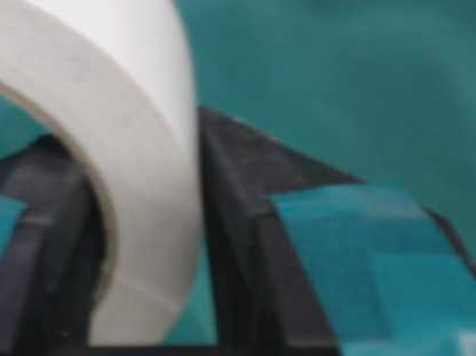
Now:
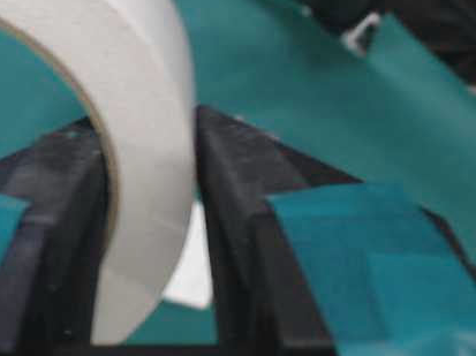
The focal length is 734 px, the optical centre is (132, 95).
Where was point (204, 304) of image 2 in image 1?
hidden
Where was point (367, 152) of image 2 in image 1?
[450, 100]
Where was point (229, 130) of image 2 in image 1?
on the gripper
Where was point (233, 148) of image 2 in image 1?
on the gripper
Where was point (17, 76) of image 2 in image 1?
out of view
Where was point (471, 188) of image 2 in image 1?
out of view
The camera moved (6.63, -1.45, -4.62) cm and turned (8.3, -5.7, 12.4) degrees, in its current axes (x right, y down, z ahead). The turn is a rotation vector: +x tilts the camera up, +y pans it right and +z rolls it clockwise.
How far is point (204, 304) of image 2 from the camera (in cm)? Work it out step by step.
Same point in image 1: hidden, so can't triangulate
Depth by eye ≈ 39.5 cm
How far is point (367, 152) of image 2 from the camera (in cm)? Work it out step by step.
Same point in image 1: (450, 100)
Lens distortion: small
Corrected for the turn = (450, 100) rotated by (-8.3, 5.7, -12.4) degrees = (547, 128)
Parallax in x = 547 - 367 = 180 px
Pixels from centre = 547 - 132 = 415 px
Depth = (focal length · move right - pixels from centre · move ahead) / parallax = (734 · 6.63 - 415 · (-4.62)) / 180 = (4866.42 - (-1917.3)) / 180 = 6783.72 / 180 = 37.7 cm
